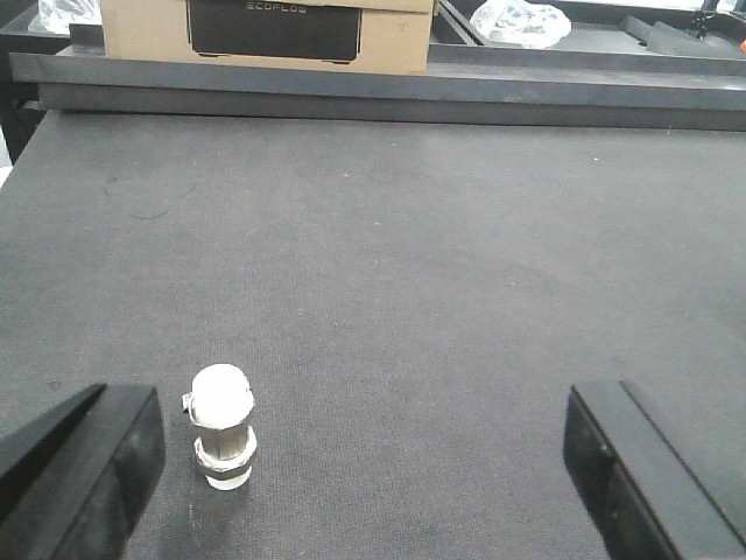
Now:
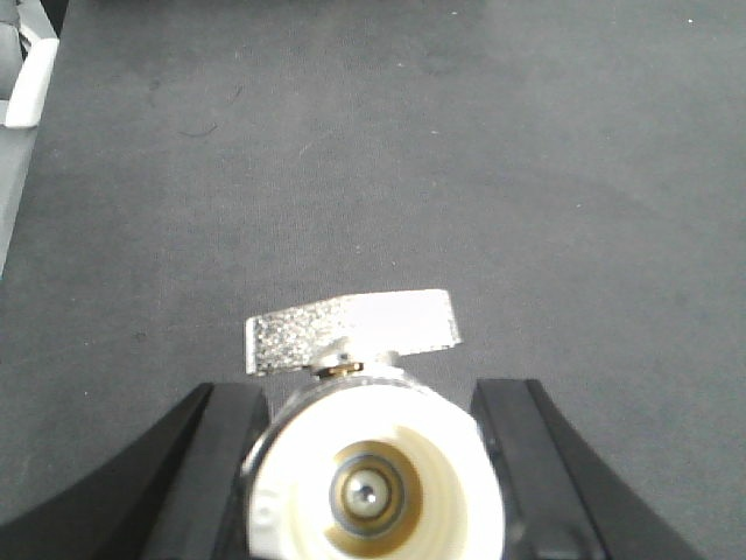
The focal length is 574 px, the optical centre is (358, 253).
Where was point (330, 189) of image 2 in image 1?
[274, 263]
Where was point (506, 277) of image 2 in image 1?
[447, 338]
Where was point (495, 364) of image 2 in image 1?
[440, 415]
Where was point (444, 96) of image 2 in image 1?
[385, 199]
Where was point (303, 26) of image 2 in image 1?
[258, 146]
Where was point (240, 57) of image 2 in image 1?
[197, 164]
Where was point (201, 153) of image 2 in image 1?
[148, 231]
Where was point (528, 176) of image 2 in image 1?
[465, 260]
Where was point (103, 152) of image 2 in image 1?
[49, 227]
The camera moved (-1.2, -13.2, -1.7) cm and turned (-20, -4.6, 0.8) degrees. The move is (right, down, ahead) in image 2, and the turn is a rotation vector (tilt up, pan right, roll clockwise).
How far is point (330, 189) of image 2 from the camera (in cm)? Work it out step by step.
Same point in image 1: (274, 263)
Lens distortion: small
With the camera's turn undone = (274, 263) rotated by (20, 4.6, -0.8) degrees = (316, 57)
Disparity in y = 57 - 189 = -132 px
Pixels from centre = 57 - 253 = -196 px
Depth = (focal length × move down - pixels from centre × move ahead) / disparity = (574 × (-13.2) - (-196) × (-1.7)) / (-132) = (-7576.8 - 333.2) / (-132) = -7910 / (-132) = 59.9 cm
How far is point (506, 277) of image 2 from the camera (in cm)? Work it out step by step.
Same point in image 1: (447, 338)
Lens distortion: small
With the camera's turn undone = (447, 338) rotated by (20, 4.6, -0.8) degrees = (496, 133)
Disparity in y = 133 - 277 = -144 px
Pixels from centre = 133 - 253 = -120 px
Depth = (focal length × move down - pixels from centre × move ahead) / disparity = (574 × (-13.2) - (-120) × (-1.7)) / (-144) = (-7576.8 - 204) / (-144) = -7780.8 / (-144) = 54.0 cm
